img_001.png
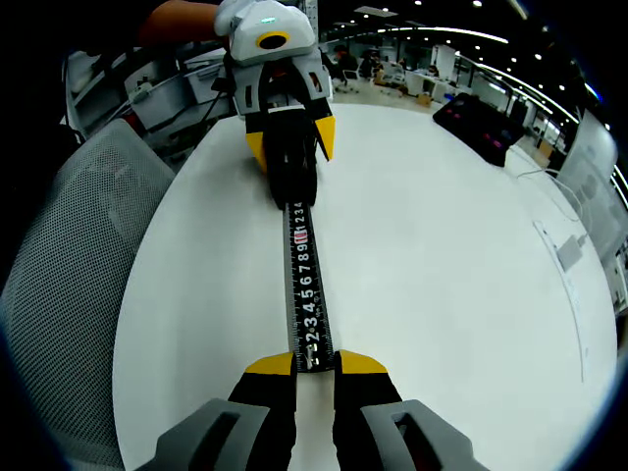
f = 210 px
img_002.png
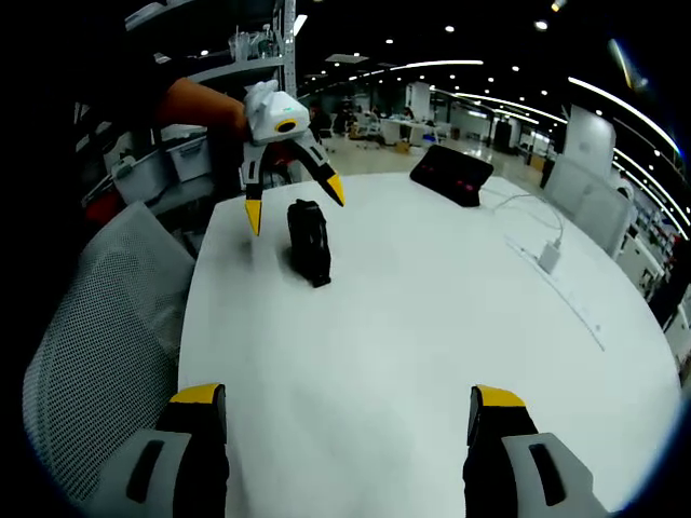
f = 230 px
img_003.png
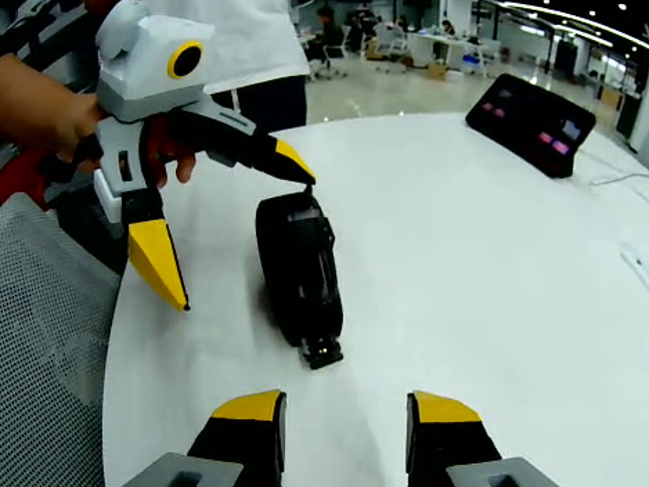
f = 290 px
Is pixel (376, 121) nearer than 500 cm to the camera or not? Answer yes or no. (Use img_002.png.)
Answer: yes
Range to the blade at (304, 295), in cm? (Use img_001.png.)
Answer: 14.1 cm
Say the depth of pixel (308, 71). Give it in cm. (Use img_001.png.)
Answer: 15.2 cm
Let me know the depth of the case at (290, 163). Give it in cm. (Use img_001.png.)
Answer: 18.9 cm
